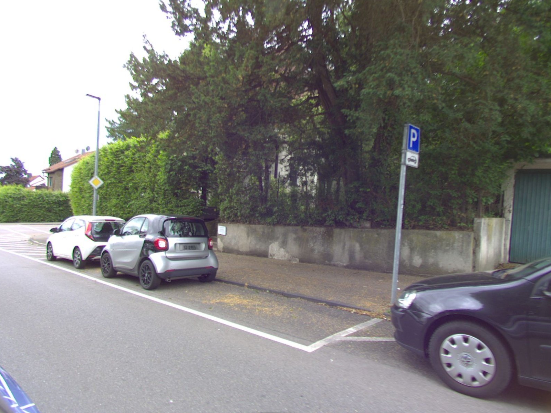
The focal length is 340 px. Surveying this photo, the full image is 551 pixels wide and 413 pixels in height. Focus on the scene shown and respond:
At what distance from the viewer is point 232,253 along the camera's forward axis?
12.0m

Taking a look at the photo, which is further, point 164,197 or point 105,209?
point 105,209

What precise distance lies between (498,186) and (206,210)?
9835 mm

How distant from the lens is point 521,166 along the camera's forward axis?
24.2 ft

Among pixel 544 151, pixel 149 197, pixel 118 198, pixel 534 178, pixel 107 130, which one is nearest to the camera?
pixel 544 151

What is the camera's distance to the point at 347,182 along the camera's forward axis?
944 cm

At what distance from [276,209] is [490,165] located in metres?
6.14

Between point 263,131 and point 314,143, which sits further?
point 314,143

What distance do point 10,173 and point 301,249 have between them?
3503 inches

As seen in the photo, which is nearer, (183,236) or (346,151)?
(183,236)

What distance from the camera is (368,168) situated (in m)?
8.87

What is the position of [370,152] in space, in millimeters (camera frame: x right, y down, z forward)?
(2339, -1288, 8474)

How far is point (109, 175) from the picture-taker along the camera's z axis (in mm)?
17068

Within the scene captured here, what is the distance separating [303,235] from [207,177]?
20.5 feet

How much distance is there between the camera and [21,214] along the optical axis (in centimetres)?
3674

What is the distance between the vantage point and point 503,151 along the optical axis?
709cm

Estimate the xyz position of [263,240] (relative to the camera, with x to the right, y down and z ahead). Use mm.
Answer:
(-398, 1070, 11068)

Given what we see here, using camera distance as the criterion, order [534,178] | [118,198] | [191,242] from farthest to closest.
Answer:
1. [118,198]
2. [534,178]
3. [191,242]

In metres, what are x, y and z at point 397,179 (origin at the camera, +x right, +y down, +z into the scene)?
(2.86, -0.61, 8.09)

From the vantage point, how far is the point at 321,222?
32.5ft

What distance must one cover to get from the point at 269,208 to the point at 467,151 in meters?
5.91

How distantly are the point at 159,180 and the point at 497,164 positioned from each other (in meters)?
11.9

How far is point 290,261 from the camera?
10322 mm
